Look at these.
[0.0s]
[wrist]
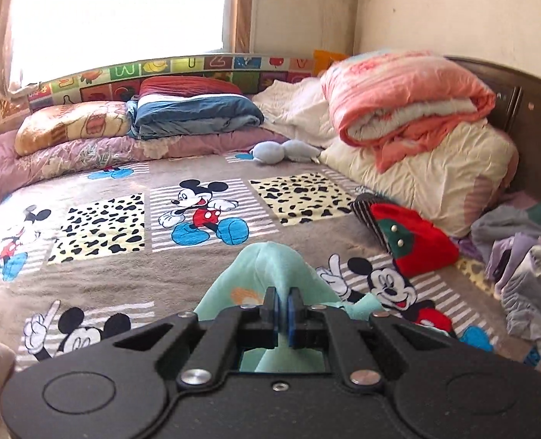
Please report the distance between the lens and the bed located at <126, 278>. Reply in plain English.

Maybe 531 millimetres.

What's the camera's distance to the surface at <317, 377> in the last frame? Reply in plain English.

I'd estimate 62 millimetres.

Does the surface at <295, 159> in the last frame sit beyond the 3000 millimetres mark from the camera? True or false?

false

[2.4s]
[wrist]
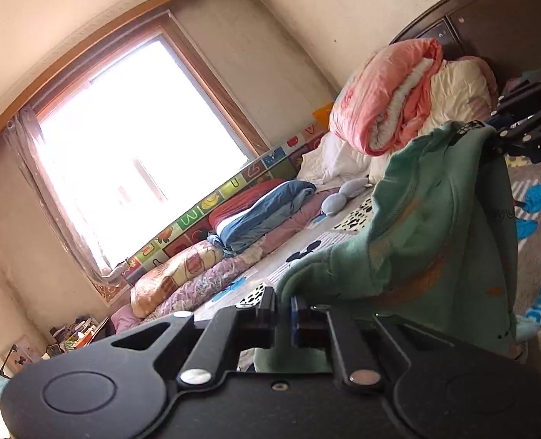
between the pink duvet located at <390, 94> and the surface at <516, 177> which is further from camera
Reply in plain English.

The pink duvet located at <390, 94> sits farther back.

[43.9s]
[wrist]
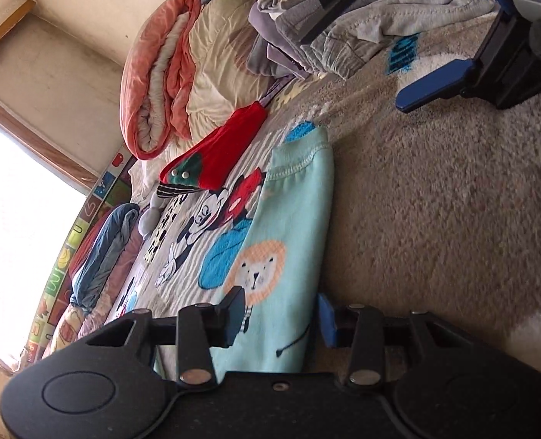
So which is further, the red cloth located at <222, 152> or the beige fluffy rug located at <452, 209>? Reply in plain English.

I'd go with the red cloth.

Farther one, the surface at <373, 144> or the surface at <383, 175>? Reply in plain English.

The surface at <373, 144> is further.

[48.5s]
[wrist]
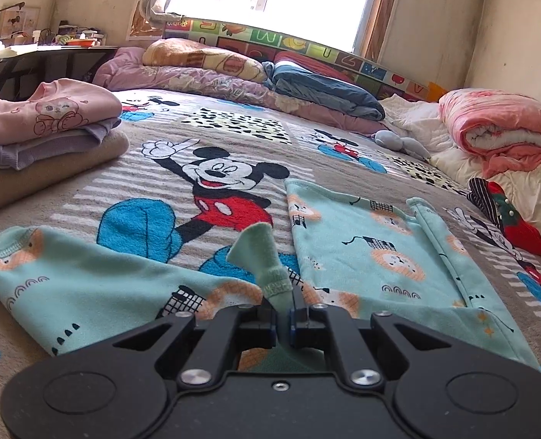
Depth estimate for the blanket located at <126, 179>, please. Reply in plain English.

330 millimetres, roughly.

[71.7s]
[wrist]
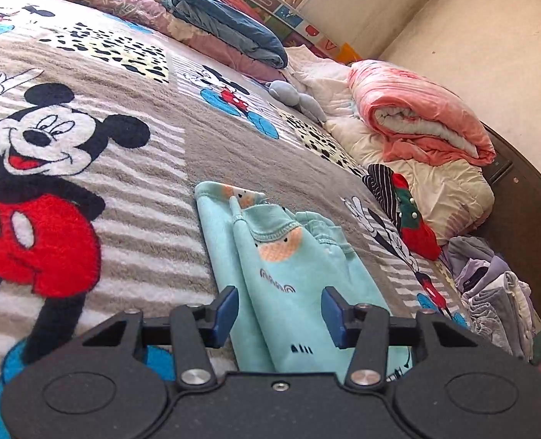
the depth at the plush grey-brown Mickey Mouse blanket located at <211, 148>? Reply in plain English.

About 350 millimetres.

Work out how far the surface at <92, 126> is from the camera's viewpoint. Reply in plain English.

Looks like 235 millimetres.

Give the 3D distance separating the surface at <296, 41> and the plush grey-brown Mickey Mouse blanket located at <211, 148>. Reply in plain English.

Looks like 1510 millimetres.

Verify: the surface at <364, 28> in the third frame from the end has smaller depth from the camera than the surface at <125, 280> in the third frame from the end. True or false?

true

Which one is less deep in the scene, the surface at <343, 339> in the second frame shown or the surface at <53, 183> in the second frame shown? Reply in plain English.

The surface at <343, 339> in the second frame shown is closest.

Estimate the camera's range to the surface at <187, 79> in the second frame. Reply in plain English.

Its depth is about 1930 millimetres.

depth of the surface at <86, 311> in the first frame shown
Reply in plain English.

It's roughly 449 millimetres from the lens.

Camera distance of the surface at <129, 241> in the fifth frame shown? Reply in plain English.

That's 177 millimetres.

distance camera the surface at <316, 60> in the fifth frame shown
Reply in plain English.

It's 1383 millimetres away.

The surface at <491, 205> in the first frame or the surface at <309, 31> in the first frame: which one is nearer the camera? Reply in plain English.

The surface at <491, 205> in the first frame, by the look of it.

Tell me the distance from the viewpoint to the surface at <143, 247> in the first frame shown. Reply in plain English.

Approximately 626 millimetres.

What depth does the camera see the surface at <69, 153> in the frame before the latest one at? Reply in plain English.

The surface at <69, 153> in the frame before the latest one sits about 283 millimetres away.

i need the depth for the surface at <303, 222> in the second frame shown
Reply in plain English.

1447 millimetres or so.

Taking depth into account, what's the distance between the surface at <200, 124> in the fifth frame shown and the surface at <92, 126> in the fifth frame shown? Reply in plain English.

171 millimetres or so.

